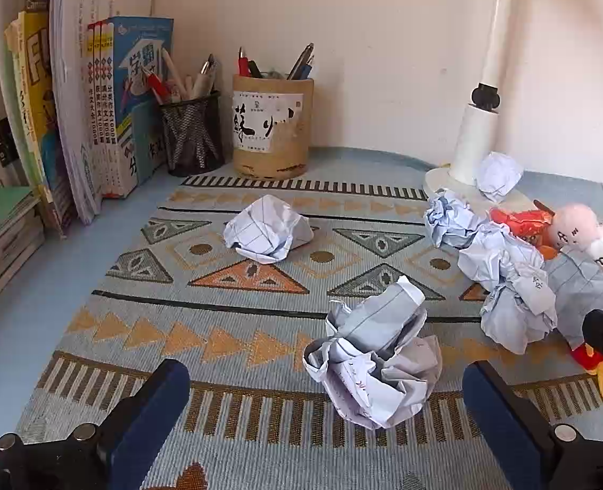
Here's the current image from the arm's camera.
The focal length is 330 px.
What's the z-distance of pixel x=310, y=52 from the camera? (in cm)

Roughly 32.8 cm.

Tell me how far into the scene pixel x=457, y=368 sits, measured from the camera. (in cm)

Approximately 17.1 cm.

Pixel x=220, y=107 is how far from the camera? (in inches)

16.4 in.

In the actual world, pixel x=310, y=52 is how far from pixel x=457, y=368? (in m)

I'd say 0.344 m.

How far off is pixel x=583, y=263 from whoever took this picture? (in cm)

16.0 cm, roughly.

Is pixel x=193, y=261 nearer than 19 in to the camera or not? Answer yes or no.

Yes.

